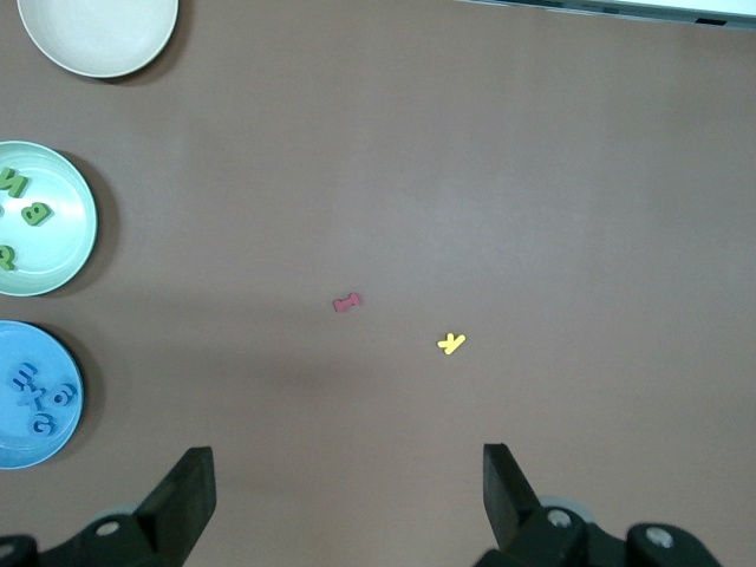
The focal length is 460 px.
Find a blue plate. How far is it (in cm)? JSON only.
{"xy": [40, 378], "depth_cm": 61.1}
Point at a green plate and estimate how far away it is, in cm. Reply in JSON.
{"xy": [45, 242], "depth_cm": 60.3}
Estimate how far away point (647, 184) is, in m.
0.597
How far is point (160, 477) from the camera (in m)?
0.625
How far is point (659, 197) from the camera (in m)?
0.598
